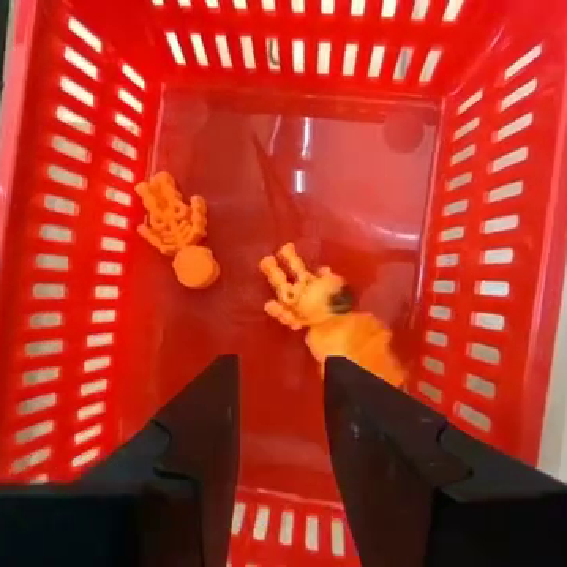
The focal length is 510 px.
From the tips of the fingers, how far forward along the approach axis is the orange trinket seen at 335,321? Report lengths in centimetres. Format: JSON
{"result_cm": 3.2}
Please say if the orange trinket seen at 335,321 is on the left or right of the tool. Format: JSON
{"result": "right"}
